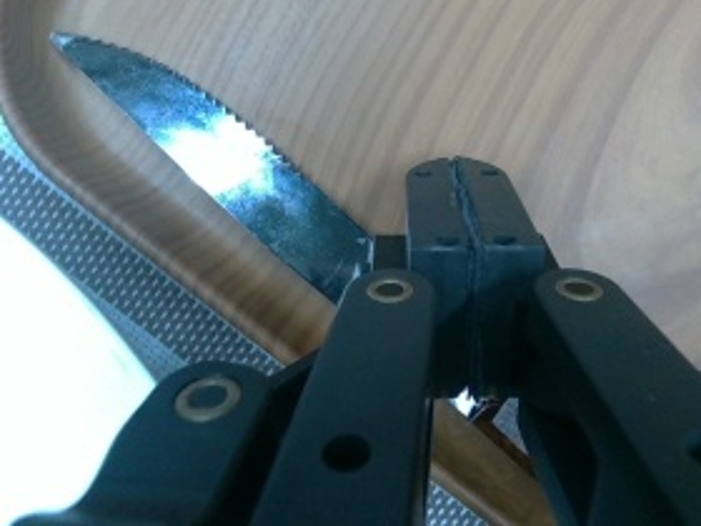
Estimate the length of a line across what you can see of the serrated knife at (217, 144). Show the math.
True size ≈ 1.4 cm
Opposite edges: (190, 174), (239, 120)
Apparent size = √((239 − 190)² + (174 − 120)²) = 73 px
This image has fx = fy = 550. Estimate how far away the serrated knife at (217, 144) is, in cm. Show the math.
Distance from the camera = focal length × true size / apparent size = 550 × 1.4 / 73 = 10.5 cm
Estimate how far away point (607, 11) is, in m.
0.11
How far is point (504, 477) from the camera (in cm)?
9.9
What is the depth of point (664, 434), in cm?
5.0
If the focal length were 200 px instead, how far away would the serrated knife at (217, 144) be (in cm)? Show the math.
Distance from the camera = focal length × true size / apparent size = 200 × 1.4 / 73 = 3.8 cm
